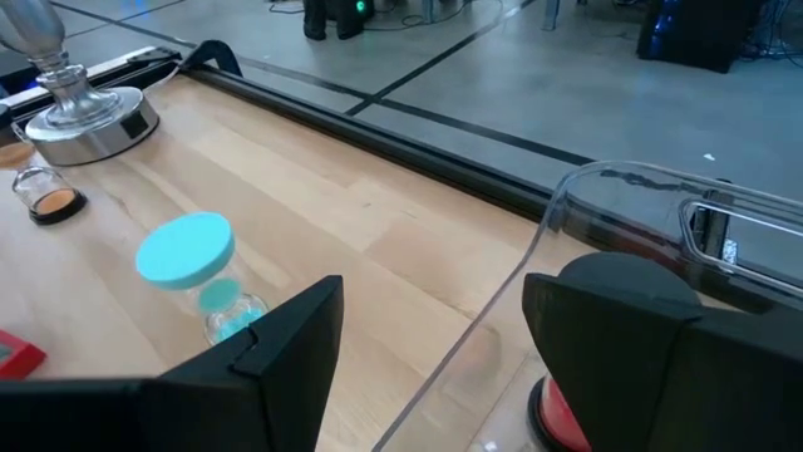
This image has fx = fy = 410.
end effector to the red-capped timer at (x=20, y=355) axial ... 5 inches
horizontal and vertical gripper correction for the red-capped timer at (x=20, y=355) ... left by 10 inches, down by 4 inches
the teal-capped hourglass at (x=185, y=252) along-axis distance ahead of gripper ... 3 inches
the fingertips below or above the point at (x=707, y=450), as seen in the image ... above
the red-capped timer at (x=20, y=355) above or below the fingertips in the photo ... below
